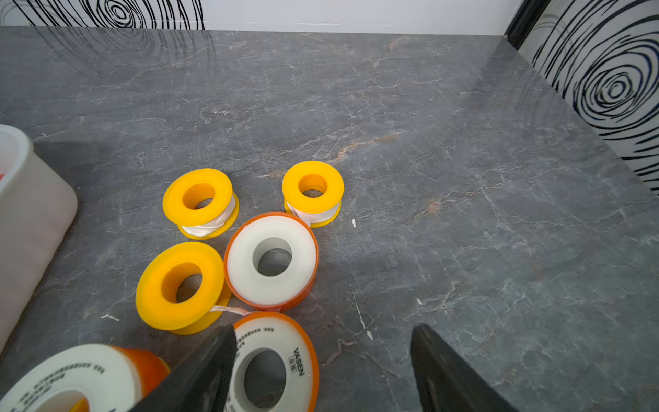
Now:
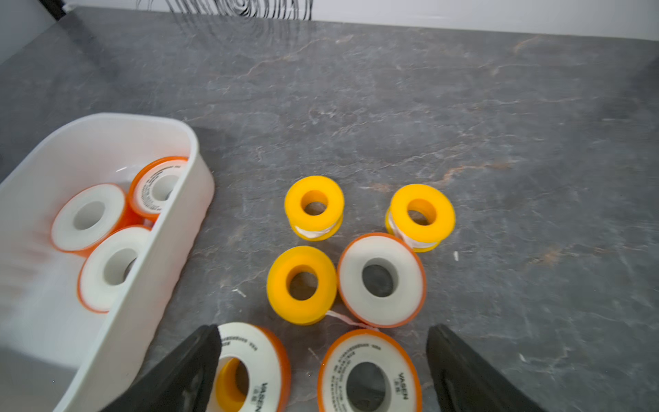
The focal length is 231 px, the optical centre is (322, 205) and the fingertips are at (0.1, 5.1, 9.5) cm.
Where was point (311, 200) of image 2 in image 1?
[200, 196]
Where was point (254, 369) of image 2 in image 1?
[98, 397]
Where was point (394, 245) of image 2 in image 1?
[287, 222]
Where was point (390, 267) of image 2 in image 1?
[286, 246]
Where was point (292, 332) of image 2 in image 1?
[181, 345]
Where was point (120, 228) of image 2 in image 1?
out of view
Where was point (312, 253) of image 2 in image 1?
[195, 248]
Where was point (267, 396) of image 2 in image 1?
out of view
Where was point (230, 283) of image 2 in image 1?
[97, 309]
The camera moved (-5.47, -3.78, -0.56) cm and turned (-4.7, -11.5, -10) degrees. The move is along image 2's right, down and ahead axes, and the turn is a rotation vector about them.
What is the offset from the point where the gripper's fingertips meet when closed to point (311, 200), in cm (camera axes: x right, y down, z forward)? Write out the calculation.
Same point in image 1: (200, 196)
Lens distortion: small
Without the rotation = (200, 196) rotated by (4.7, 11.5, 10) degrees = (258, 163)
Disparity in x = 258 - 311 = -53 px
Pixels from centre = 258 - 322 = -64 px
Depth = (focal length × move right - pixels from centre × move ahead) / disparity = (231 × (-5.47) - (-64) × (-0.56)) / (-53) = (-1263.57 - 35.84) / (-53) = -1299.41 / (-53) = 24.5 cm
Right of the camera = (x - centre x) × depth / focal length = (311 - 322) × 24.5 / 231 = -1.2 cm
Down from the camera = (y - centre y) × depth / focal length = (200 - 205) × 24.5 / 231 = -0.5 cm
Offset = (right, down, depth) - fingertips = (-1.2, -0.5, 24.5) - (0.1, 5.1, 9.5) = (-1.3, -5.6, 15.0) cm
Would closing now pinch that exact spot? no
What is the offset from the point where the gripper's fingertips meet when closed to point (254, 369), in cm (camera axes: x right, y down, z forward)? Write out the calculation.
Same point in image 1: (98, 397)
Lens distortion: small
Without the rotation = (98, 397) rotated by (4.7, 11.5, 10) degrees = (161, 312)
Disparity in x = 161 - 254 = -93 px
Pixels from centre = 161 - 322 = -161 px
Depth = (focal length × move right - pixels from centre × move ahead) / disparity = (231 × (-5.47) - (-161) × (-0.56)) / (-93) = (-1263.57 - 90.16) / (-93) = -1353.73 / (-93) = 14.6 cm
Right of the camera ≈ -4.3 cm
Down from the camera ≈ 9.7 cm
Offset = (right, down, depth) - fingertips = (-4.3, 9.7, 14.6) - (0.1, 5.1, 9.5) = (-4.4, 4.6, 5.1) cm
Would closing now pinch that exact spot? no
